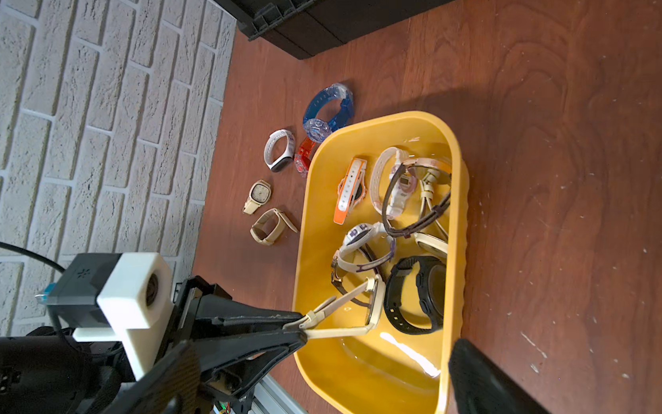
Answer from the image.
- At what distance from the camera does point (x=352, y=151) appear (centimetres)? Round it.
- The depth of point (x=352, y=151) is 31 cm.
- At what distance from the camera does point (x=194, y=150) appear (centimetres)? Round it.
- The depth of point (x=194, y=150) is 71 cm.
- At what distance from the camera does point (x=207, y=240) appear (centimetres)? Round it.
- The depth of point (x=207, y=240) is 62 cm.
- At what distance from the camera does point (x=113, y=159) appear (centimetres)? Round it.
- The depth of point (x=113, y=159) is 59 cm.
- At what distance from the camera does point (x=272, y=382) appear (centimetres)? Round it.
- The depth of point (x=272, y=382) is 40 cm.
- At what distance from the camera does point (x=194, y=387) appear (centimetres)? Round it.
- The depth of point (x=194, y=387) is 8 cm.
